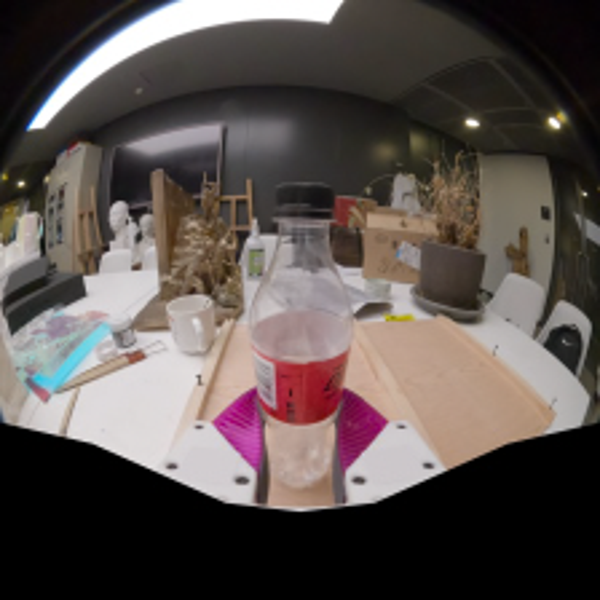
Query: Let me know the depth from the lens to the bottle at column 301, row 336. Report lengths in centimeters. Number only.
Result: 8.8
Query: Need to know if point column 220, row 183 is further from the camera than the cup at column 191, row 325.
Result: Yes.
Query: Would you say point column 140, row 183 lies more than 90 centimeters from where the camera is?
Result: Yes.
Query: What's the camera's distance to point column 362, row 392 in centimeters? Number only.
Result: 31.3
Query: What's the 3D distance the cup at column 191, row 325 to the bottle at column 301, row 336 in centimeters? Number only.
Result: 33.2
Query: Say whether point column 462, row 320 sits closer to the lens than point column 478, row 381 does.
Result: No.
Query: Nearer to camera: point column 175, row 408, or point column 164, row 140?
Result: point column 175, row 408
